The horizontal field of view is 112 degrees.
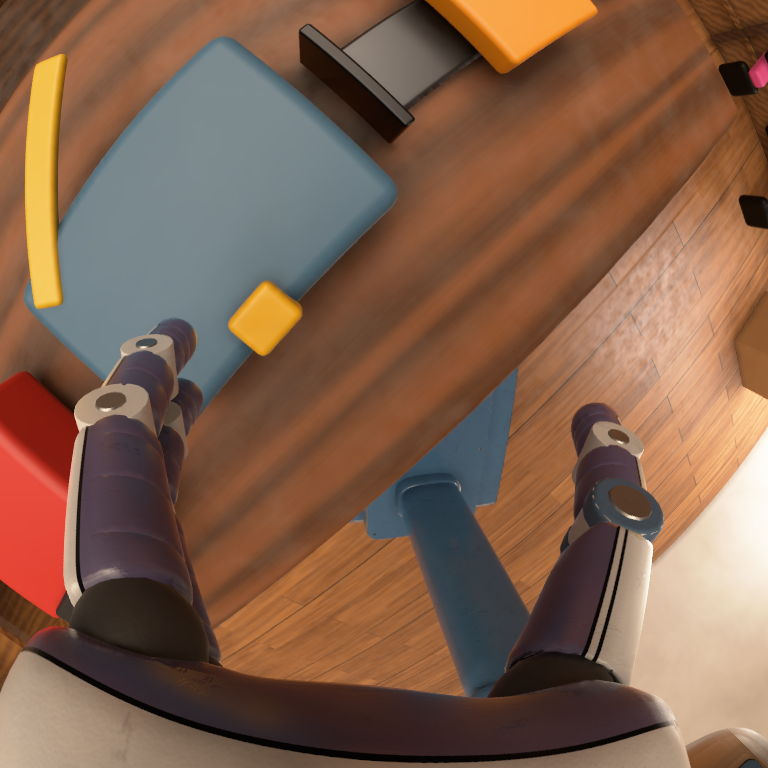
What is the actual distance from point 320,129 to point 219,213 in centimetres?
5.9

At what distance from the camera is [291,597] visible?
1.473 m

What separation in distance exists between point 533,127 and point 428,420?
0.751ft

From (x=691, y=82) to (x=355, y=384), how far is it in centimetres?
43.0

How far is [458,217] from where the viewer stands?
23.7 centimetres

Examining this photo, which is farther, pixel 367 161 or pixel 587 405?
pixel 367 161

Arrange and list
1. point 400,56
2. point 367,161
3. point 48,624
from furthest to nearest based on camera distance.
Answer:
1. point 48,624
2. point 400,56
3. point 367,161

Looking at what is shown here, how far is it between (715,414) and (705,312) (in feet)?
2.170

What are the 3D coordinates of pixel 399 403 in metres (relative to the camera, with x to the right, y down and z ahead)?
(0.011, 0.014, 0.280)

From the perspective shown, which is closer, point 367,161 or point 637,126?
point 367,161

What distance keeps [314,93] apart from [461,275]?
0.504ft

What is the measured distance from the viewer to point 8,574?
0.188m

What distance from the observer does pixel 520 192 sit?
0.237 metres

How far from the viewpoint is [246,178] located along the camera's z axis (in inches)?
5.96

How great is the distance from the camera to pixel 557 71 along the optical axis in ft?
0.667

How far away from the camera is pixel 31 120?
108mm

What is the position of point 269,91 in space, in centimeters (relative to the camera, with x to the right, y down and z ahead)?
(-5.1, -13.2, 13.7)

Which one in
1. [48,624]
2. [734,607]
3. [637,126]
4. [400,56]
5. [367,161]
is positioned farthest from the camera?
[734,607]

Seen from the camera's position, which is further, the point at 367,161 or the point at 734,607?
the point at 734,607

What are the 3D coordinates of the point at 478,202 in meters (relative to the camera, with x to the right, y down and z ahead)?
(0.062, -0.120, 0.235)

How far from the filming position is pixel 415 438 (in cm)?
29.4

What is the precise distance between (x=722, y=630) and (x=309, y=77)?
2853 millimetres

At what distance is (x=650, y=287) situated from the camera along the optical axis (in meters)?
1.224
